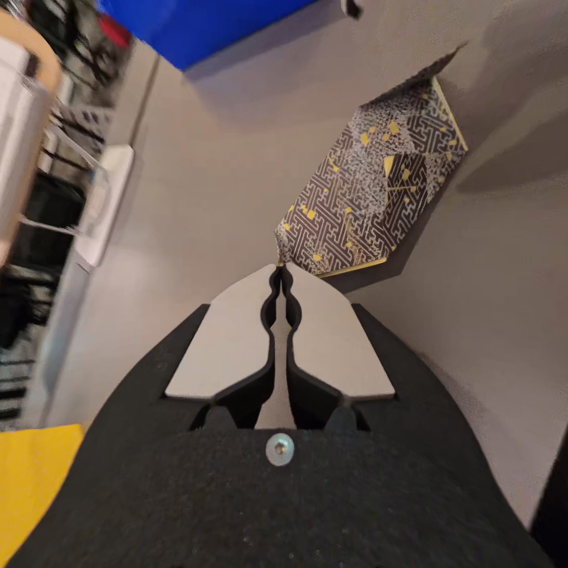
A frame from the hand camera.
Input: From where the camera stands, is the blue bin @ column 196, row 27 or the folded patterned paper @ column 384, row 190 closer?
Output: The folded patterned paper.
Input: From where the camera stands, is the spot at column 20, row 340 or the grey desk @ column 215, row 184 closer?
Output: The grey desk @ column 215, row 184.
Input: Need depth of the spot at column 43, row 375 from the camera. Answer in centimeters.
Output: 51.2 centimeters.
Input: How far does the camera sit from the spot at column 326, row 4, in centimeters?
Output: 21.1 centimeters.
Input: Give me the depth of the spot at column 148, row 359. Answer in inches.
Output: 2.9 inches.
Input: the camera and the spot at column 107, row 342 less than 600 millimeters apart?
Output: Yep.
